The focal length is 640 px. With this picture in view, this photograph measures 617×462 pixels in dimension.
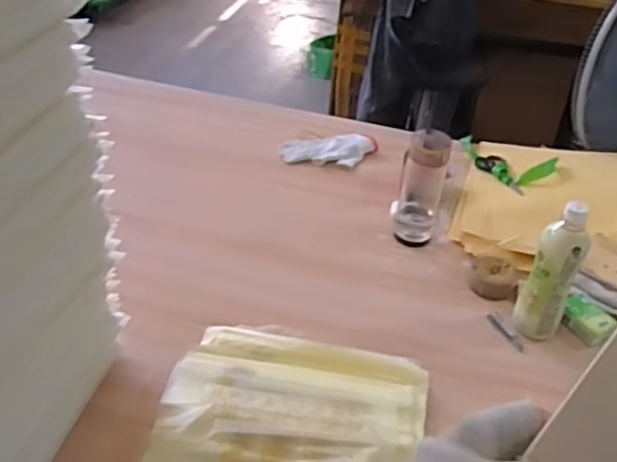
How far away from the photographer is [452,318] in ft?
3.240

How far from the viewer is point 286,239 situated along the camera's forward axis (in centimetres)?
116.2

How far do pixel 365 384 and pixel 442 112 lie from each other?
182.2cm

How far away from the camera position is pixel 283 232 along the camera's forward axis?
1.172m

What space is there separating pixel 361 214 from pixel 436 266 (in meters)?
0.186

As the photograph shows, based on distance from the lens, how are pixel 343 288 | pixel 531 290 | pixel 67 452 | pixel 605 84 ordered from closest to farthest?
pixel 67 452 < pixel 531 290 < pixel 343 288 < pixel 605 84

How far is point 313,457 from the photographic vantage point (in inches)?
27.54

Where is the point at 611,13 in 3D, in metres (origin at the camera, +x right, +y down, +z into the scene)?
(0.577, -0.413, 1.221)

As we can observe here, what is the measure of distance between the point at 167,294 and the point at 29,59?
21.88 inches

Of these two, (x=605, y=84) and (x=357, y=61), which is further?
(x=357, y=61)

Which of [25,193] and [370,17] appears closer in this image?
[25,193]

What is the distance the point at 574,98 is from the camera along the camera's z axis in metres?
1.290

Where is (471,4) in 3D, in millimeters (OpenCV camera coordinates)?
(564, -783, 2218)

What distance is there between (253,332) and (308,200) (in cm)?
38.7

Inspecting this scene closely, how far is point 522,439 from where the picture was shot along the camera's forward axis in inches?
15.64

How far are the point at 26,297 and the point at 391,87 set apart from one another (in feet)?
6.860

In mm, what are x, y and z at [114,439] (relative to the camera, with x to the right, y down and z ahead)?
(-224, 241, 743)

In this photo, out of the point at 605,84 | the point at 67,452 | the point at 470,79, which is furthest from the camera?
the point at 470,79

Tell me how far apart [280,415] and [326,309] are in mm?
329

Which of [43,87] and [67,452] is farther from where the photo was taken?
[67,452]

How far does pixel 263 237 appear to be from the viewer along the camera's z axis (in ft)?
3.812

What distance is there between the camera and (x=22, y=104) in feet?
1.682

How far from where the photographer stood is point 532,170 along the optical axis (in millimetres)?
1244
